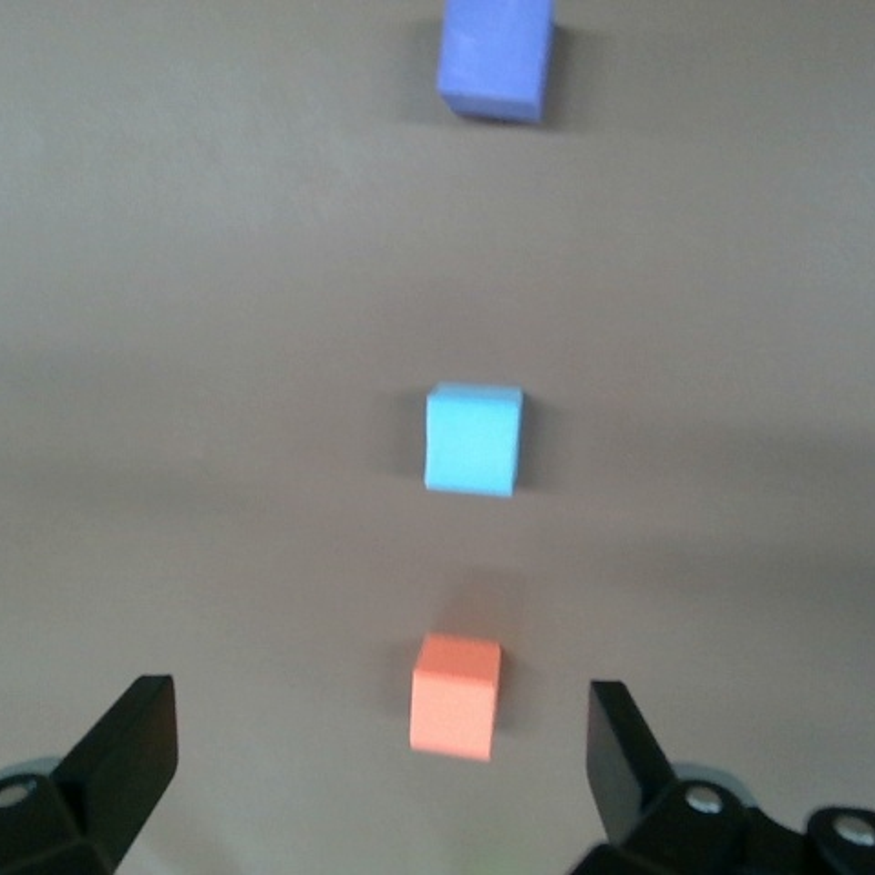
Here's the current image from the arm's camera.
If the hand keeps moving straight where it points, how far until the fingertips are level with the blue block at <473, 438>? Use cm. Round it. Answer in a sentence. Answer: In the gripper's forward direction, the gap from the tips to the blue block at <473, 438> measures 31 centimeters.
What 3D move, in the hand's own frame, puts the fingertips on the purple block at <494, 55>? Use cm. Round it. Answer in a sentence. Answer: The hand-frame displacement from the fingertips to the purple block at <494, 55> is 5 centimeters right, 25 centimeters up and 27 centimeters forward.
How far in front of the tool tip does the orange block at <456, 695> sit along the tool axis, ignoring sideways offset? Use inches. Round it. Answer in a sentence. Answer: The remaining forward travel before the fingers are even with the orange block at <456, 695> is 13 inches.
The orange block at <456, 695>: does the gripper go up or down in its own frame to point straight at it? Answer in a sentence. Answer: In the gripper's frame, pointing straight at the orange block at <456, 695> requires the gripper to move down.
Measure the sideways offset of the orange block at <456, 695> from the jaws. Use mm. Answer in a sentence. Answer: Compared with the fingertips, the orange block at <456, 695> sits off to the side by 30 millimeters right.
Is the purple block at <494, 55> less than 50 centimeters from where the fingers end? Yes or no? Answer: yes
